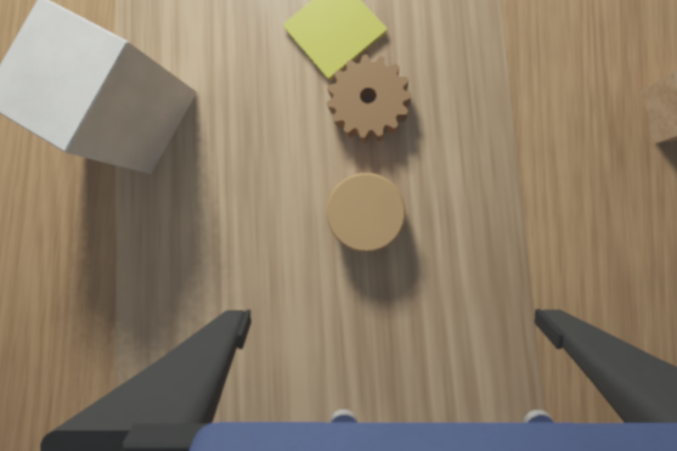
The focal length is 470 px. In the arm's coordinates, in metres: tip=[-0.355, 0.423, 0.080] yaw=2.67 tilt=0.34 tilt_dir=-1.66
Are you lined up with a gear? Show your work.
Gear: pixel (364, 86)
Spot straight below the gripper: (392, 277)
Error right in the picture ≈ -0.014 m
Error up in the picture ≈ 0.112 m
Picture right, in the arm's axes = (cos(yaw), sin(yaw)) = (cos(2.67), sin(2.67)) = (-0.891, 0.454)
Picture up, in the arm's axes = (-sin(yaw), cos(yaw)) = (-0.454, -0.891)
Move = error right × picture right + error up × picture up = -0.014 × (-0.891, 0.454) + 0.112 × (-0.454, -0.891) = (-0.038, -0.106) m
Goal = tip + move = (-0.355, 0.423) + (-0.038, -0.106) = (-0.393, 0.317) m
Length of the move = √((-0.038)² + (-0.106)²) = 0.113 m
Lined up (within 0.02 m)? 0.113 ≥ 0.02, so no
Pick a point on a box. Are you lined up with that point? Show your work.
Box: pixel (88, 90)
Spot straight below the gripper: (392, 277)
Error right in the picture ≈ -0.145 m
Error up in the picture ≈ 0.095 m
Picture right, in the arm's axes = (cos(yaw), sin(yaw)) = (cos(2.67), sin(2.67)) = (-0.891, 0.454)
Picture up, in the arm's axes = (-sin(yaw), cos(yaw)) = (-0.454, -0.891)
Move = error right × picture right + error up × picture up = -0.145 × (-0.891, 0.454) + 0.095 × (-0.454, -0.891) = (0.086, -0.150) m
Goal = tip + move = (-0.355, 0.423) + (0.086, -0.150) = (-0.269, 0.273) m
Length of the move = √(0.086² + (-0.150)²) = 0.173 m
Lined up (within 0.02 m)? 0.173 ≥ 0.02, so no
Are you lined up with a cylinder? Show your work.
Cylinder: pixel (366, 212)
Spot straight below the gripper: (392, 277)
Error right in the picture ≈ -0.014 m
Error up in the picture ≈ 0.038 m
Picture right, in the arm's axes = (cos(yaw), sin(yaw)) = (cos(2.67), sin(2.67)) = (-0.891, 0.454)
Picture up, in the arm's axes = (-sin(yaw), cos(yaw)) = (-0.454, -0.891)
Move = error right × picture right + error up × picture up = -0.014 × (-0.891, 0.454) + 0.038 × (-0.454, -0.891) = (-0.005, -0.040) m
Goal = tip + move = (-0.355, 0.423) + (-0.005, -0.040) = (-0.360, 0.383) m
Length of the move = √((-0.005)² + (-0.040)²) = 0.040 m
Lined up (within 0.02 m)? 0.040 ≥ 0.02, so no
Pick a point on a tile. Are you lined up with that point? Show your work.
Tile: pixel (334, 28)
Spot straight below the gripper: (392, 277)
Error right in the picture ≈ -0.033 m
Error up in the picture ≈ 0.154 m
Picture right, in the arm's axes = (cos(yaw), sin(yaw)) = (cos(2.67), sin(2.67)) = (-0.891, 0.454)
Picture up, in the arm's axes = (-sin(yaw), cos(yaw)) = (-0.454, -0.891)
Move = error right × picture right + error up × picture up = -0.033 × (-0.891, 0.454) + 0.154 × (-0.454, -0.891) = (-0.041, -0.152) m
Goal = tip + move = (-0.355, 0.423) + (-0.041, -0.152) = (-0.396, 0.271) m
Length of the move = √((-0.041)² + (-0.152)²) = 0.157 m
Lined up (within 0.02 m)? 0.157 ≥ 0.02, so no
